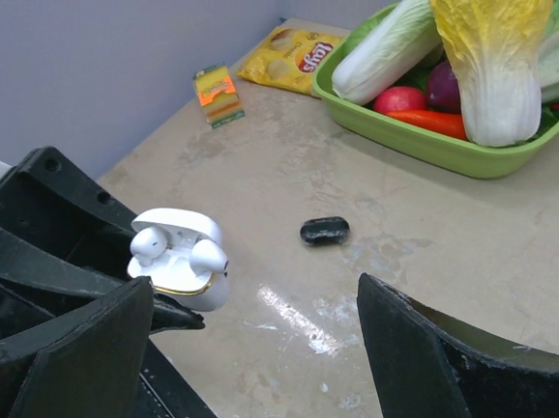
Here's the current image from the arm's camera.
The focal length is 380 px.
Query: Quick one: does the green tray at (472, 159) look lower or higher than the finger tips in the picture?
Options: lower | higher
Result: higher
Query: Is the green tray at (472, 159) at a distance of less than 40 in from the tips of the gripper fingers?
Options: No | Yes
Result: Yes
